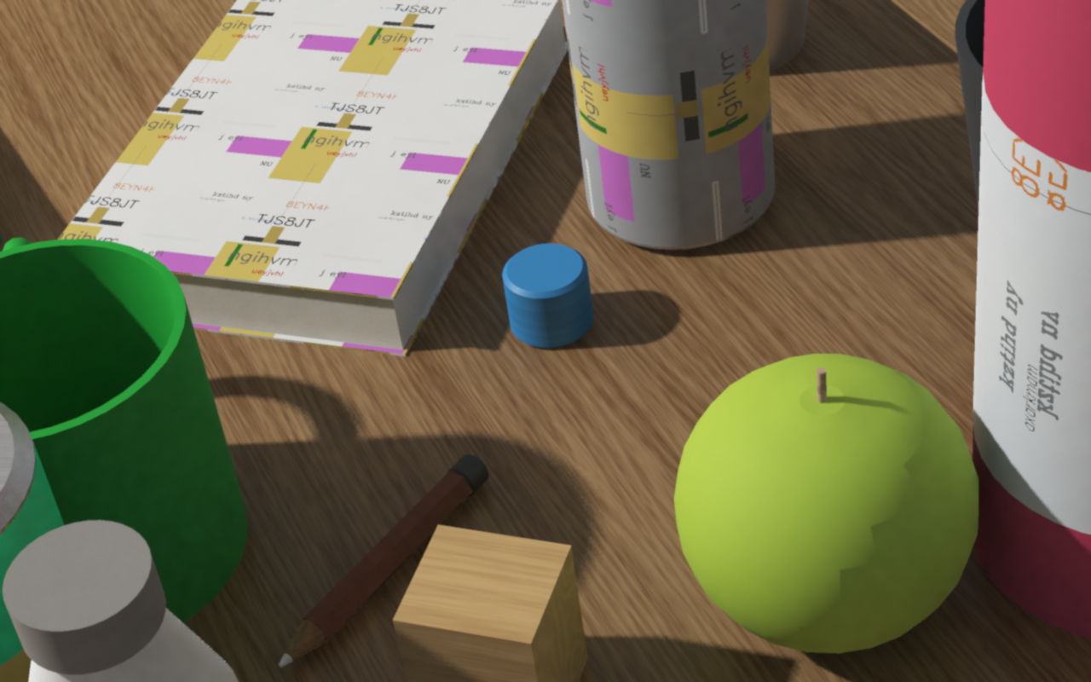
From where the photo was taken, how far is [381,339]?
0.697m

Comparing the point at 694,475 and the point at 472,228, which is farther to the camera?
the point at 472,228

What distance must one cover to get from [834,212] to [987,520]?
17.3 cm

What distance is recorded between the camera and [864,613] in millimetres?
543

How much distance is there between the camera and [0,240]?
0.767 m

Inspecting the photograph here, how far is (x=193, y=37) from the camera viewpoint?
0.862 meters

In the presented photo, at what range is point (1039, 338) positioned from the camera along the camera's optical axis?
1.707 ft

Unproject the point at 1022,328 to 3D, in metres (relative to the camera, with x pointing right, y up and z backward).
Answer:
(0.118, 0.003, -0.525)

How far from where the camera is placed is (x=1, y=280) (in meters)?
0.622

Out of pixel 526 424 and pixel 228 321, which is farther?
pixel 228 321

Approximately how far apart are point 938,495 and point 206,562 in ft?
0.701

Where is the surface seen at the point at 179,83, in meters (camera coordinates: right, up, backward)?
(-0.137, 0.096, -0.790)

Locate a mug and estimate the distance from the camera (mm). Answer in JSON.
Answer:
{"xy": [140, 438], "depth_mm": 573}

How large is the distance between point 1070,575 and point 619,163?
0.217 metres

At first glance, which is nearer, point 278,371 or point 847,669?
point 847,669

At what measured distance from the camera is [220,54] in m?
0.803

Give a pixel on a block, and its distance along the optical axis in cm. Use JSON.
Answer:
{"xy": [492, 611], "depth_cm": 54.6}

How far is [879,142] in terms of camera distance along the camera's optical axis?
756 mm

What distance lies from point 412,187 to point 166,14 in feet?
0.682
